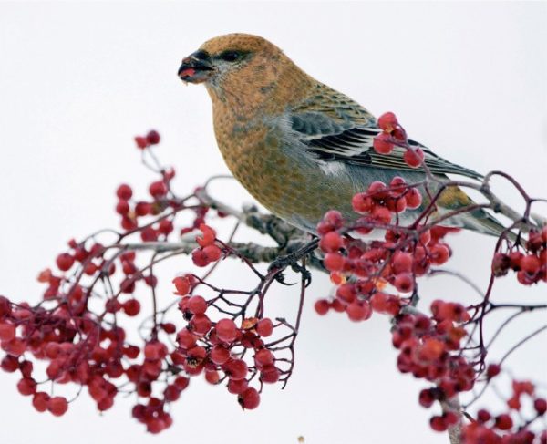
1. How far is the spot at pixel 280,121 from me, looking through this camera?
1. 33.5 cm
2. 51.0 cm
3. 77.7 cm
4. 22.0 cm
3
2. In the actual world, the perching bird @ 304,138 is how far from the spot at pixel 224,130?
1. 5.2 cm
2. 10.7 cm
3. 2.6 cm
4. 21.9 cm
1
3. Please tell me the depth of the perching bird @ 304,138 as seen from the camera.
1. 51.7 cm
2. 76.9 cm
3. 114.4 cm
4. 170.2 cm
2
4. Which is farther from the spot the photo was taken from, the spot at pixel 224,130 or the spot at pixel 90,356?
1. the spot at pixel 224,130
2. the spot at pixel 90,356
1
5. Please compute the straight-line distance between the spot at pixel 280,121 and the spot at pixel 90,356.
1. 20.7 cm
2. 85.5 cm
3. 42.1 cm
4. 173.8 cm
1
